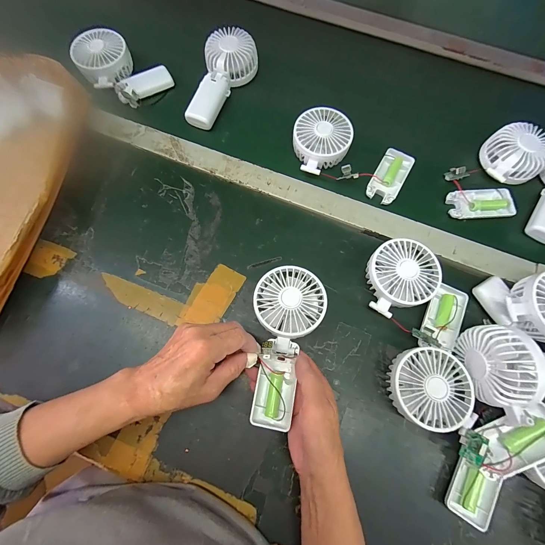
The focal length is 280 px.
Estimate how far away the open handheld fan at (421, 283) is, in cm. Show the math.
Endpoints: (370, 256), (461, 325)
Real size ~ 14.9 cm
Apparent size = sqrt((461 - 370)**2 + (325 - 256)**2) = 114 px
Distance from the camera = focal length * real size / apparent size = 280 * 14.9 / 114 = 36.6 cm
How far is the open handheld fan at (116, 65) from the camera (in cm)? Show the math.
Endpoints: (78, 34), (160, 93)
Real size ~ 16.9 cm
Apparent size = sqrt((160 - 78)**2 + (93 - 34)**2) = 101 px
Distance from the camera = focal length * real size / apparent size = 280 * 16.9 / 101 = 46.9 cm
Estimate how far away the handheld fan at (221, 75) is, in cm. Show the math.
Endpoints: (237, 26), (207, 130)
Real size ~ 17.7 cm
Apparent size = sqrt((237 - 207)**2 + (130 - 26)**2) = 108 px
Distance from the camera = focal length * real size / apparent size = 280 * 17.7 / 108 = 45.9 cm
